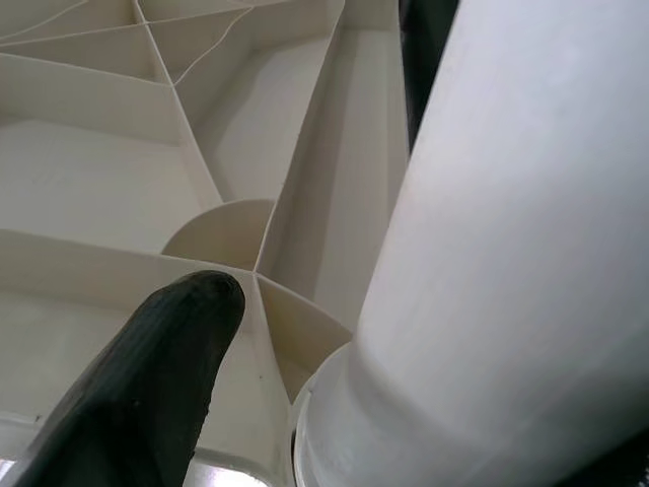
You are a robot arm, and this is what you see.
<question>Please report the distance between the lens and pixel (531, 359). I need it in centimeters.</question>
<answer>6.5</answer>
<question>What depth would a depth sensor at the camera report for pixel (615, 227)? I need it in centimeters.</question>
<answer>5.3</answer>
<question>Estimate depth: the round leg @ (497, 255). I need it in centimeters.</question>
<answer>6.3</answer>
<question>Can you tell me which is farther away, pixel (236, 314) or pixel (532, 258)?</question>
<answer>pixel (236, 314)</answer>
